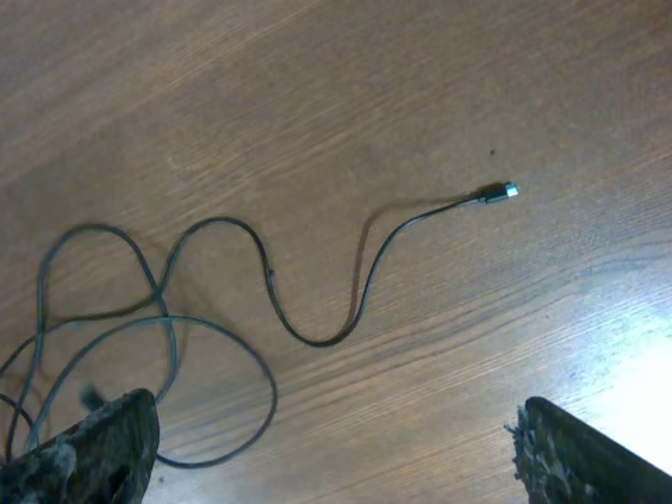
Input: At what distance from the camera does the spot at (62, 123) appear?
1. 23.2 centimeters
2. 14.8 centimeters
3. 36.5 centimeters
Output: 3. 36.5 centimeters
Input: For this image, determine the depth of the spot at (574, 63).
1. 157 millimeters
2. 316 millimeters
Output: 2. 316 millimeters
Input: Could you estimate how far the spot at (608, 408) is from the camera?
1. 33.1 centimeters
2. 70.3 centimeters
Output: 1. 33.1 centimeters
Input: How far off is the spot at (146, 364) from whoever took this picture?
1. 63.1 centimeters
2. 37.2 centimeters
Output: 2. 37.2 centimeters
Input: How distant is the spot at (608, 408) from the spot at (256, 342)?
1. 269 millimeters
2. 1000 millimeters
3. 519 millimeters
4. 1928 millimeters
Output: 1. 269 millimeters
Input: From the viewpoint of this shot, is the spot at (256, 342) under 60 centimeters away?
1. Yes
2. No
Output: 1. Yes
